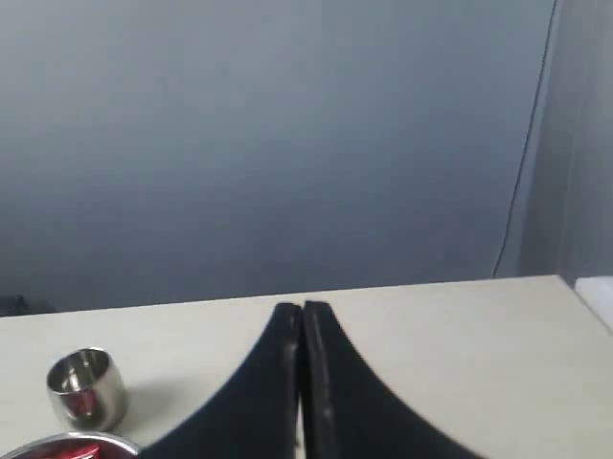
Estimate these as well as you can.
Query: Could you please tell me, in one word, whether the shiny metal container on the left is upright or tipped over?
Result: Upright
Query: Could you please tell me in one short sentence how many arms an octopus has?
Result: An octopus has eight arms.
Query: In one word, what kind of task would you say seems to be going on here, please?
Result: Manipulation
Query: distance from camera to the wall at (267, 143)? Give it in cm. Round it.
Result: About 86 cm.
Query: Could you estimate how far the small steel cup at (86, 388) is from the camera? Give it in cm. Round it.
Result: About 49 cm.
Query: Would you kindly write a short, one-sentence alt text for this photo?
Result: A dark gripper reaches over a pale tabletop with a shiny metal cup and a dish holding something red at the left, in front of a plain grey-blue backdrop.
